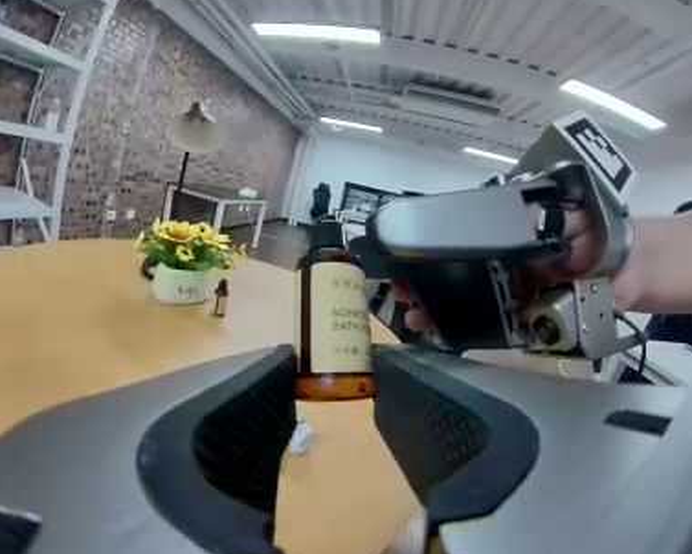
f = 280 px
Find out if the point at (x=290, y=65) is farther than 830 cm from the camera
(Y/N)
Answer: N
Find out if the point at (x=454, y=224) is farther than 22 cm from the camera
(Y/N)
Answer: N
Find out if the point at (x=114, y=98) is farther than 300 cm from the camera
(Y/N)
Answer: N
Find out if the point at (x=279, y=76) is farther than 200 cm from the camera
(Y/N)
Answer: Y
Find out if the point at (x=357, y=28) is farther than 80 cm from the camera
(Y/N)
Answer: Y
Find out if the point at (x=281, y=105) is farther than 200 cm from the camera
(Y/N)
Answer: Y
